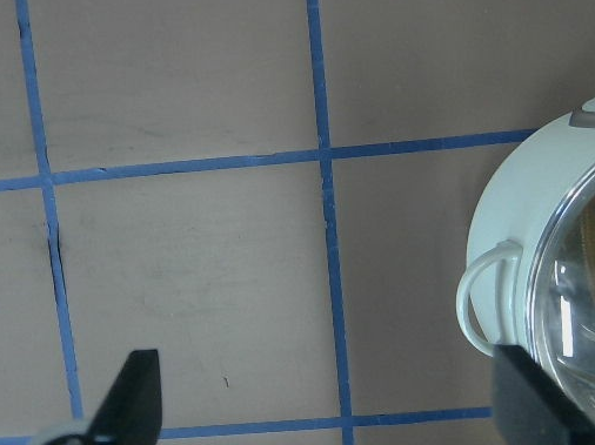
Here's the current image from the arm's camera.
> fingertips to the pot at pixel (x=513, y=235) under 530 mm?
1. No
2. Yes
2
